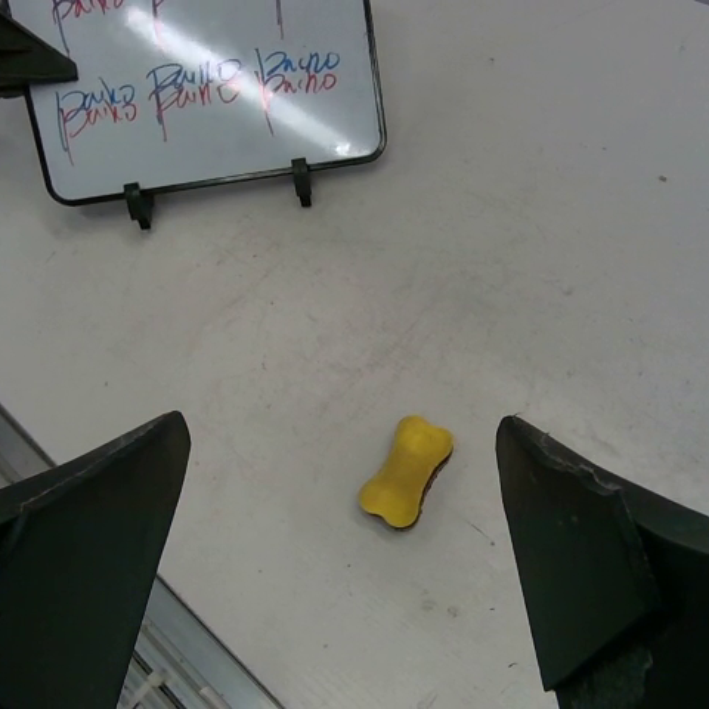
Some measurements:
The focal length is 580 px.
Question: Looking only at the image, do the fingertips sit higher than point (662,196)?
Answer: No.

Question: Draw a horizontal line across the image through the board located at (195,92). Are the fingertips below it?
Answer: Yes.

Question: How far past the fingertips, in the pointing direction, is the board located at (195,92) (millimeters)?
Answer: Roughly 405 millimeters ahead of the tips.

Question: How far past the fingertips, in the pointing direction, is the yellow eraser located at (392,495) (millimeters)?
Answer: Roughly 88 millimeters ahead of the tips.

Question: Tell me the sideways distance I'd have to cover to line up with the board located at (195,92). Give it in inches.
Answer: Should be 5.5 inches left.

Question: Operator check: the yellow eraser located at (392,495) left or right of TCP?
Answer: From what I can see, right.

